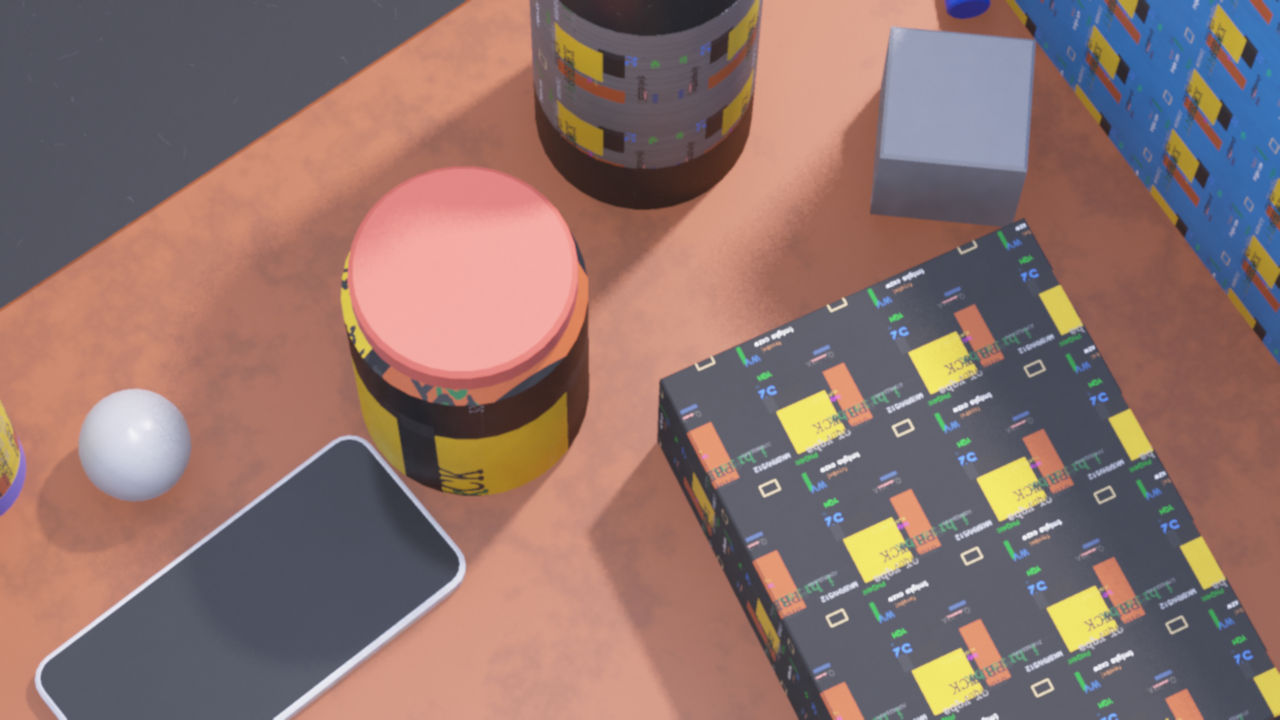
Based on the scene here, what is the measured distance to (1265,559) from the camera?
1328mm

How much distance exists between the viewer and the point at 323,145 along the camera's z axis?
1.388 metres

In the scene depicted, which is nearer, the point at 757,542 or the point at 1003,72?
the point at 757,542

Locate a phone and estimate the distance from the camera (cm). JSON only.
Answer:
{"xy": [265, 602], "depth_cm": 131.0}

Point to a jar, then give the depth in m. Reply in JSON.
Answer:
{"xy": [468, 330], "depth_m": 1.225}

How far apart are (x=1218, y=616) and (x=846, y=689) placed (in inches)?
5.44

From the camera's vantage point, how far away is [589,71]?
4.180 ft

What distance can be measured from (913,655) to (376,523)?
21.9 centimetres

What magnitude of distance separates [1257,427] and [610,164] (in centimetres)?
27.3

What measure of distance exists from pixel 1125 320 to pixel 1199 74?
126 mm

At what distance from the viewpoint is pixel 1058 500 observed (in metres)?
1.264

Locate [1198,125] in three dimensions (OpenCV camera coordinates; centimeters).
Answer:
(21.1, -8.9, 130.3)

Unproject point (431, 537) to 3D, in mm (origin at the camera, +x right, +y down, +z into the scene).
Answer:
(-80, 68, 1320)

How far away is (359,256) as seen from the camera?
1.235m

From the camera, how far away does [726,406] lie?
1.276 metres

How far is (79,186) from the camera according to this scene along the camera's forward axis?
6.749ft

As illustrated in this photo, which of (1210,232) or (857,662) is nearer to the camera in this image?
(857,662)

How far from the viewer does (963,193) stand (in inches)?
53.16
